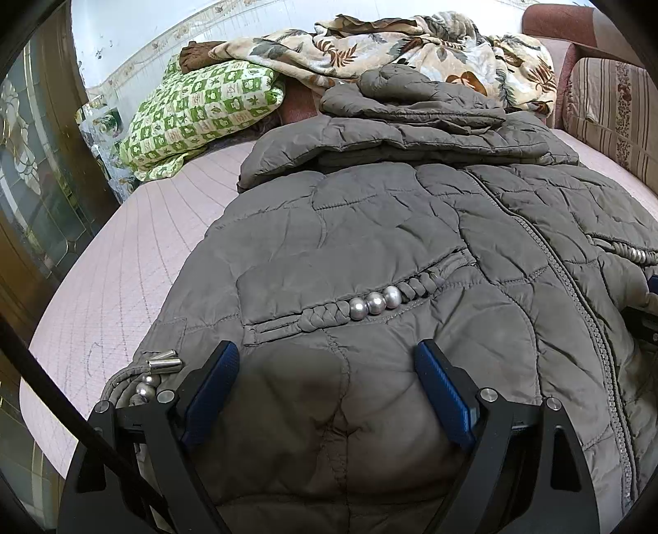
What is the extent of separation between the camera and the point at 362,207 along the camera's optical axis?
0.187 meters

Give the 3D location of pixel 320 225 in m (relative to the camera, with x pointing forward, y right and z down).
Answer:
(0.178, -0.005, -0.035)

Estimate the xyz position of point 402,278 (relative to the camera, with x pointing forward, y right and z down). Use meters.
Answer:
(0.130, 0.040, 0.002)

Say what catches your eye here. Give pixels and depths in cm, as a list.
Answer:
- jacket [411, 247]: 14.4 cm
- bed [123, 267]: 26.9 cm

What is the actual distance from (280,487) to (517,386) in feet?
0.330

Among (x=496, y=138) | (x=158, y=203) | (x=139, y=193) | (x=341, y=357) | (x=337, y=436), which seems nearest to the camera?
(x=337, y=436)

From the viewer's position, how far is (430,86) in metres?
0.243

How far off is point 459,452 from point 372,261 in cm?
10.8

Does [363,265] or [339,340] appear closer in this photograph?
[339,340]

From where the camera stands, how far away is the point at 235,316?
0.133 metres

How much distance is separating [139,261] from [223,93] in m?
0.419

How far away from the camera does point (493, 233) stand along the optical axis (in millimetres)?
137

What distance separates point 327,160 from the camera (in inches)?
10.19

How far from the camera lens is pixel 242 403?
0.307 feet

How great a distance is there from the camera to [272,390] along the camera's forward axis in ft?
0.321

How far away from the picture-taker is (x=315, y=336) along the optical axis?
117mm

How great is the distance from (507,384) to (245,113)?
628 millimetres

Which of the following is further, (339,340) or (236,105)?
(236,105)
